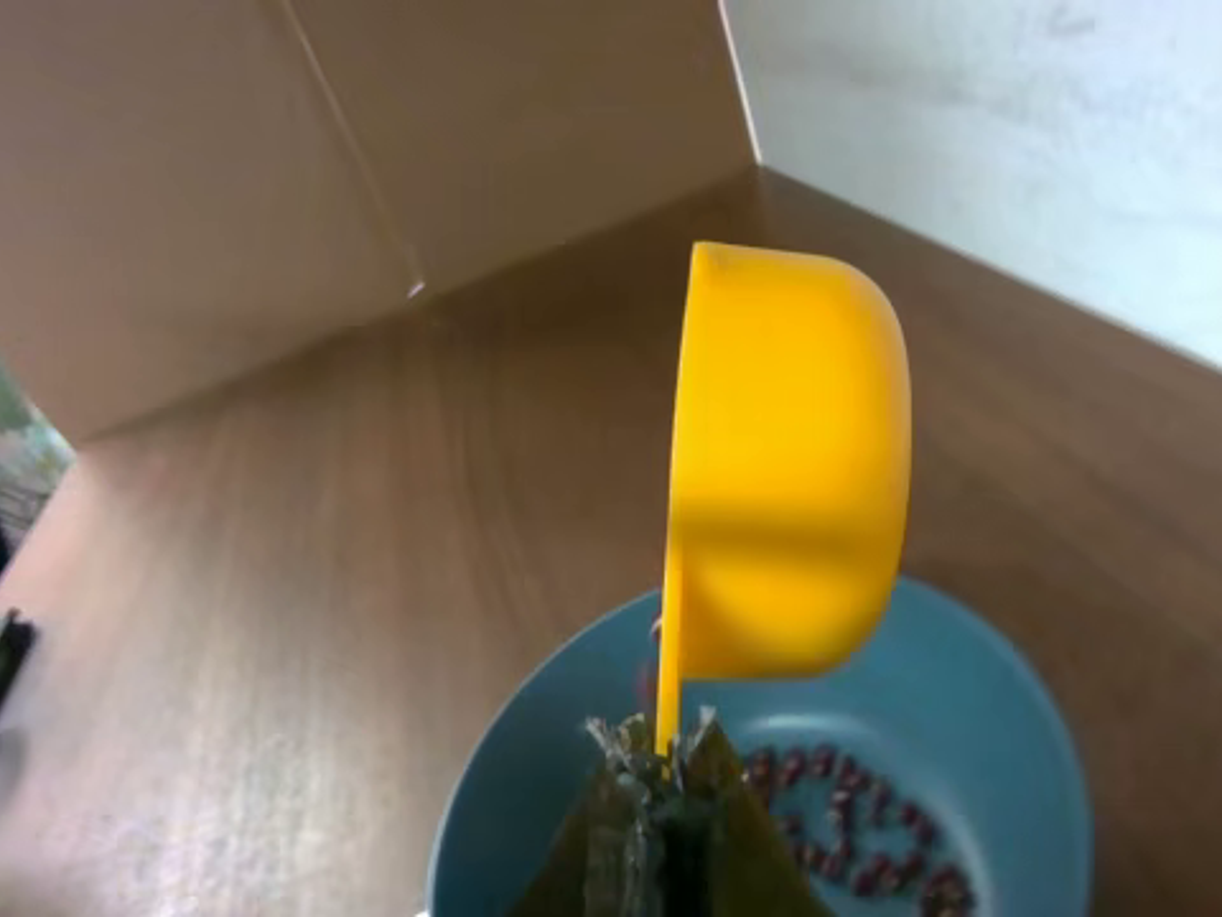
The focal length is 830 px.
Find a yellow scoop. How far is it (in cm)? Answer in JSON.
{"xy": [793, 447], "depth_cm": 9.7}
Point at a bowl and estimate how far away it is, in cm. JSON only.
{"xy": [933, 704], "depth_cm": 25.3}
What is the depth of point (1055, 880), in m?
0.18
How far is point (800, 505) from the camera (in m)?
0.10
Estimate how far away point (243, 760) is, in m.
0.42
